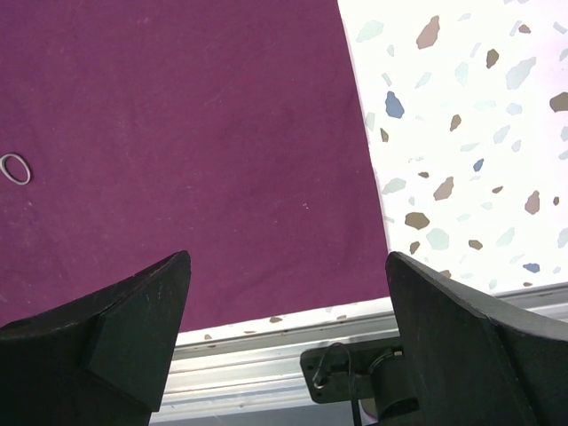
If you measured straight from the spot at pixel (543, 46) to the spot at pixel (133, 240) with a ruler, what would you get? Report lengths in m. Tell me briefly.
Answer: That's roughly 0.365 metres.
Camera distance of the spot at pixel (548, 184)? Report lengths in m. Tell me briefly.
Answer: 0.280 metres from the camera.
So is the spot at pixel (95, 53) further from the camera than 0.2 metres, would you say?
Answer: Yes.
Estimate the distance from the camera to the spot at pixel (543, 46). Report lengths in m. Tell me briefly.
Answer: Looks like 0.243 metres.
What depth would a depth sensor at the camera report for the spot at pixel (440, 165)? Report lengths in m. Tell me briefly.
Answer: Its depth is about 0.281 metres.
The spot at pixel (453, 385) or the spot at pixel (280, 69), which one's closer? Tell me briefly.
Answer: Looks like the spot at pixel (453, 385).
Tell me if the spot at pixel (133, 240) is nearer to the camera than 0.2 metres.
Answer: No.
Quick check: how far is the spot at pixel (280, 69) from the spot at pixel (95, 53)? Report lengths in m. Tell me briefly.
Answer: That's roughly 0.144 metres.
